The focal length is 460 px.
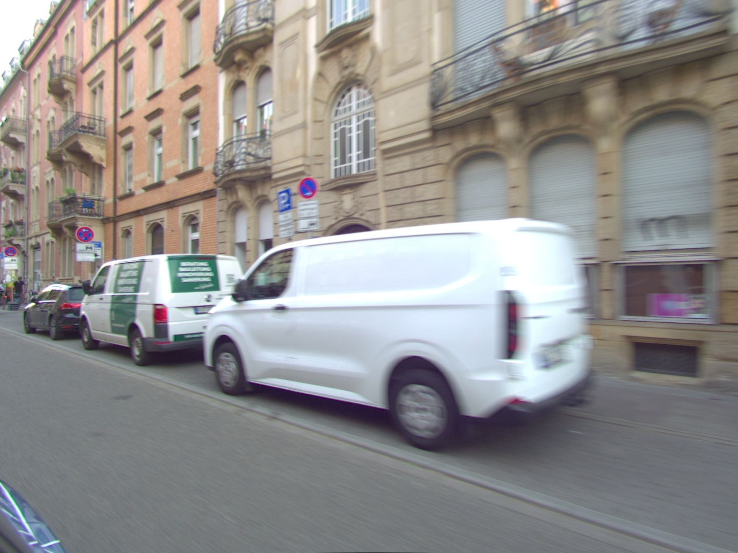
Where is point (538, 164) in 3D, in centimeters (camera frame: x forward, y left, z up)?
(749, -279, 179)

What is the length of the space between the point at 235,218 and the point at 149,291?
637 cm

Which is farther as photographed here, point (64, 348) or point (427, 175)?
point (64, 348)

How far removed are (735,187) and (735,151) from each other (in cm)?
43

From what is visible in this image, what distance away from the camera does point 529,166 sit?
7524mm

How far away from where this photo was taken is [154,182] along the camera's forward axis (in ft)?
58.7

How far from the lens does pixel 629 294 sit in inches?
250

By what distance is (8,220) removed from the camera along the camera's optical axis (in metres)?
35.9

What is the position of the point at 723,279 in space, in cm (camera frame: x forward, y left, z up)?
(563, -440, -4)

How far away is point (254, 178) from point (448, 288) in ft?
31.4

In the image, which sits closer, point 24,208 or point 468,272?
point 468,272

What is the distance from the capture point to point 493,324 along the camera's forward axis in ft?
11.4

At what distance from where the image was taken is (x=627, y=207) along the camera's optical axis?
257 inches

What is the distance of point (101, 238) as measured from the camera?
20.6 m

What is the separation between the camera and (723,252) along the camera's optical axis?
5.67 meters

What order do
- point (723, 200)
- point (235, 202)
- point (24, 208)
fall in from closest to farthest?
point (723, 200)
point (235, 202)
point (24, 208)

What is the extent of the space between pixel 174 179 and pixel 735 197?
1560 centimetres

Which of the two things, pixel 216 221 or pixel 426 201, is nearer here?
pixel 426 201

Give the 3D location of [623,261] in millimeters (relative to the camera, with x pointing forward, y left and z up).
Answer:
(6527, -3656, 203)

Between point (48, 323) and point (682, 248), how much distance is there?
1422 cm

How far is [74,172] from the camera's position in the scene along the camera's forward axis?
23855mm

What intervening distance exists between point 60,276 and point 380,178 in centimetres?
2324

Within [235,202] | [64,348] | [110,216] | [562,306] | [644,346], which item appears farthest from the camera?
[110,216]
